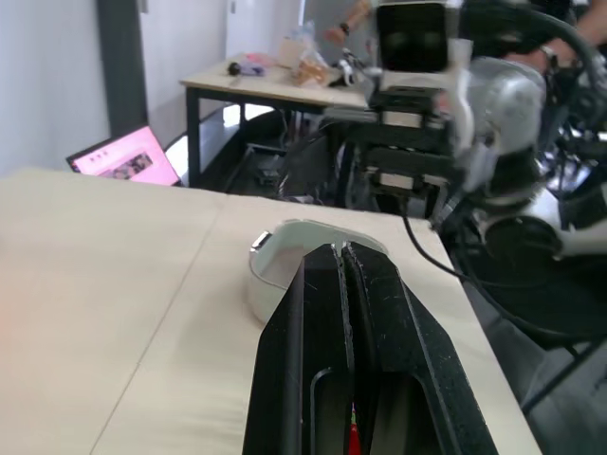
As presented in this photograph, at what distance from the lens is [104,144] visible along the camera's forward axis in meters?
0.91

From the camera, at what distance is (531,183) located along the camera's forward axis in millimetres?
308

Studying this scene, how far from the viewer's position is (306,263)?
8.0 cm

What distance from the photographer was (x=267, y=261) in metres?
0.46

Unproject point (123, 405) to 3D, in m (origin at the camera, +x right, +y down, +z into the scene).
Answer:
(-0.162, 0.159, 0.327)

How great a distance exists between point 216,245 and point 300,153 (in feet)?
1.19

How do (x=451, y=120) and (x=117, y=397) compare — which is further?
(x=117, y=397)

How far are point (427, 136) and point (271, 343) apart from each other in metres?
0.18

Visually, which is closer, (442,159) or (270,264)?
(442,159)

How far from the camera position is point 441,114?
205mm

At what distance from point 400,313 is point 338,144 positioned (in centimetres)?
17.3

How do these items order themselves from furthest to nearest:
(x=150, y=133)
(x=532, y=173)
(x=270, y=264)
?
(x=150, y=133) > (x=270, y=264) > (x=532, y=173)

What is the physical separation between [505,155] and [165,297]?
389 millimetres

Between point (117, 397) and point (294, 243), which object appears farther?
point (294, 243)

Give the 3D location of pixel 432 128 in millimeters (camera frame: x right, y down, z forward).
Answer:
(70, -54, 207)

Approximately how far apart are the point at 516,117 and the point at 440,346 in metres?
0.25

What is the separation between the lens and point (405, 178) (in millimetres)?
216

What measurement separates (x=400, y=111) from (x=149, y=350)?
0.33m

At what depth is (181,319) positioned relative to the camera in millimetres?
421

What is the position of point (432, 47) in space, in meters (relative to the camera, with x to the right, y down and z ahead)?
(0.065, -0.092, 0.192)

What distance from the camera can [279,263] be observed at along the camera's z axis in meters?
0.47

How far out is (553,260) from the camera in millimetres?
342

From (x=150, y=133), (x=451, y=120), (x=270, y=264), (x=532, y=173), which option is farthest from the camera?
(x=150, y=133)
